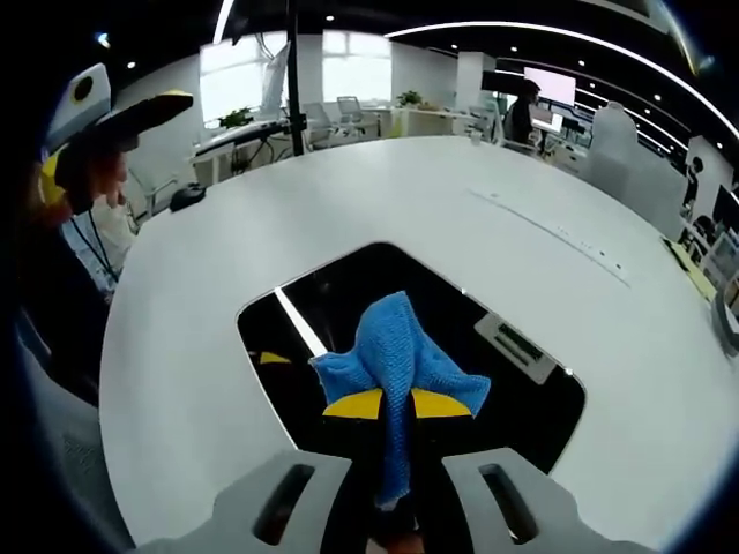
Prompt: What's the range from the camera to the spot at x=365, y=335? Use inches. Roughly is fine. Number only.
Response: 5

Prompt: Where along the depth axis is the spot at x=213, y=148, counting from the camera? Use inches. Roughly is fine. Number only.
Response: 18

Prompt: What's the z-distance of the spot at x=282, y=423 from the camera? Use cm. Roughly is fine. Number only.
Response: 11

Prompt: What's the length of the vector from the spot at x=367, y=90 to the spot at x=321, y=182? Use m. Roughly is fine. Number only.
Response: 5.00

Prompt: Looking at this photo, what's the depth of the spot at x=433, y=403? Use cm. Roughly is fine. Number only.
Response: 9

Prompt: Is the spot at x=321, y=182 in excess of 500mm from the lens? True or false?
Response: False

